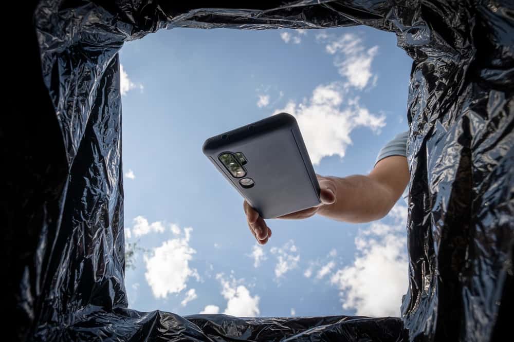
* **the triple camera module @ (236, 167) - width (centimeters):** 1.7
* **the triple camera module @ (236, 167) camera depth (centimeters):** 28.6
